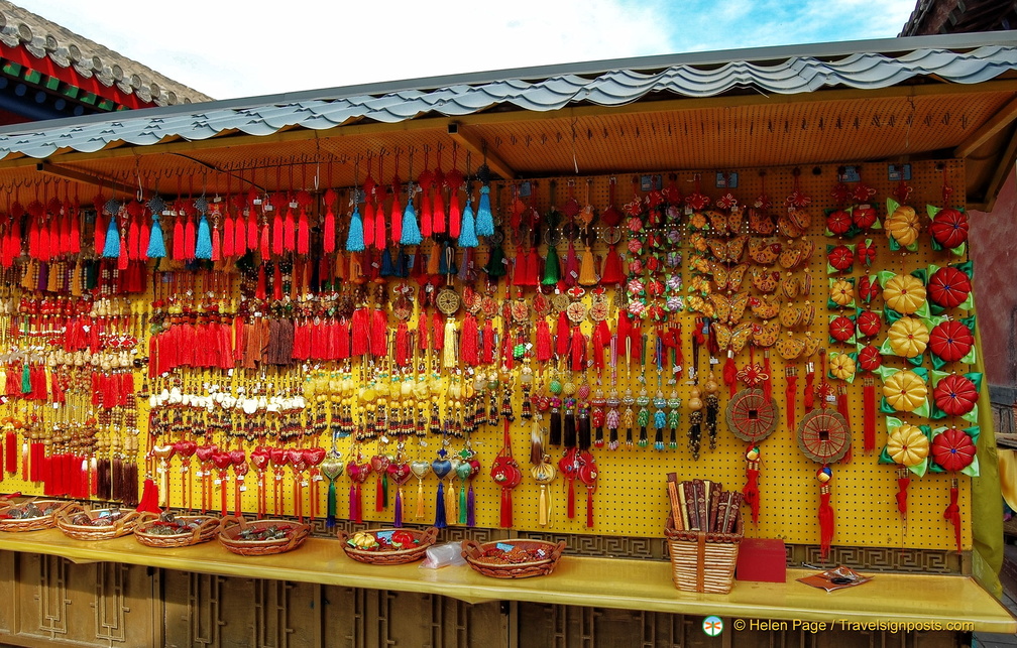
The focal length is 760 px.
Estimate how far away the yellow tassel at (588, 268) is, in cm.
357.6
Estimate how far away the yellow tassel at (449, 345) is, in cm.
373.2
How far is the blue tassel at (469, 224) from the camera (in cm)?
314.3
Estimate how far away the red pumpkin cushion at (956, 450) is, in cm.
317.4
